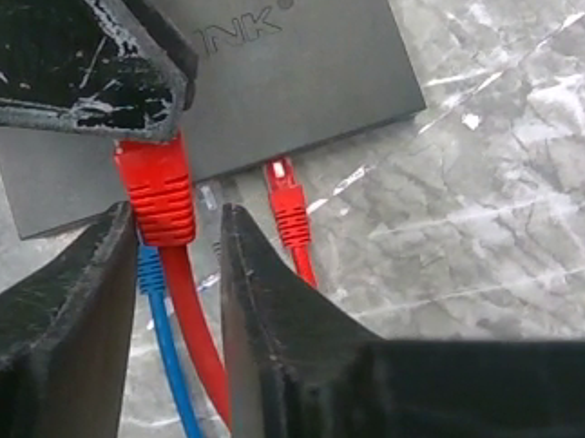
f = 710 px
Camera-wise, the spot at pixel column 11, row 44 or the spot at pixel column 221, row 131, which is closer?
the spot at pixel column 11, row 44

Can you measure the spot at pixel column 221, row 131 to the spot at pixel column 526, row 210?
122 millimeters

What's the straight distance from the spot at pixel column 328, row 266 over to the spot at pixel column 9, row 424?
231 millimeters

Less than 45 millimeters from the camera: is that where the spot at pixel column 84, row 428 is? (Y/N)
N

